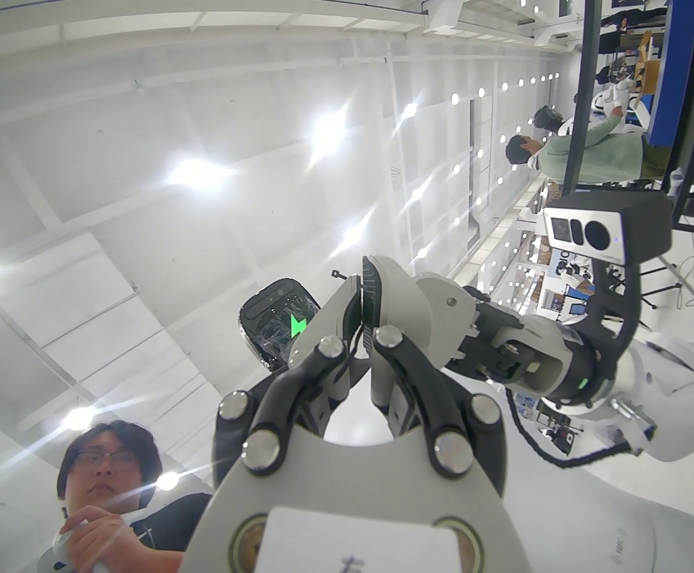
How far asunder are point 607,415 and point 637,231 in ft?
0.465

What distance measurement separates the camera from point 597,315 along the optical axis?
18.5 centimetres

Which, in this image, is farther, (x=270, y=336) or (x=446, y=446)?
(x=270, y=336)

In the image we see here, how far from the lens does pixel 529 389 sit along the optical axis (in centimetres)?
16.3

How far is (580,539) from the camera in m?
0.262

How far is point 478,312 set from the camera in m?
0.163

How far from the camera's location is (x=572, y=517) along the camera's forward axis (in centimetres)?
28.1

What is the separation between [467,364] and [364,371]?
0.310 m

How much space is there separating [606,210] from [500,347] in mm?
94

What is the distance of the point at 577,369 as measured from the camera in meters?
0.168

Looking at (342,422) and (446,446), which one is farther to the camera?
(342,422)

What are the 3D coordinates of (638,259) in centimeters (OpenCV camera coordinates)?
(14.6, -0.7, 12.8)

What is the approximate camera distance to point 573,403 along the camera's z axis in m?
0.181

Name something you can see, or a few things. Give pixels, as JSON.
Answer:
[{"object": "white ceiling", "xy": [107, 107]}]

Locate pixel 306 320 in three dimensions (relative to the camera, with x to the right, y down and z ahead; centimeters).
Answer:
(-9.6, 9.2, 49.9)

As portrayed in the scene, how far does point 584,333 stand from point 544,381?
2.36 inches

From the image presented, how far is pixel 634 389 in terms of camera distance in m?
0.168
